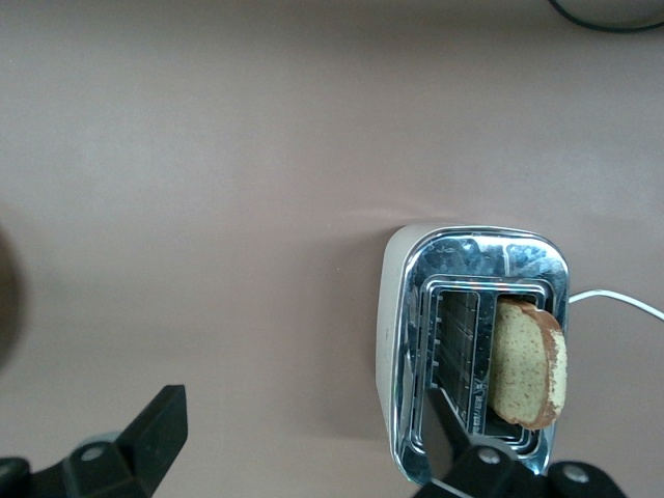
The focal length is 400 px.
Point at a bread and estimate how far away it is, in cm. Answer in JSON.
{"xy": [529, 352], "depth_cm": 33.7}
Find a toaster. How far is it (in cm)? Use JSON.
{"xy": [446, 277], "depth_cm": 35.3}
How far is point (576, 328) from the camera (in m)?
0.541
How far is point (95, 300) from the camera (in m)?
0.540
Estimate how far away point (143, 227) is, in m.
0.531
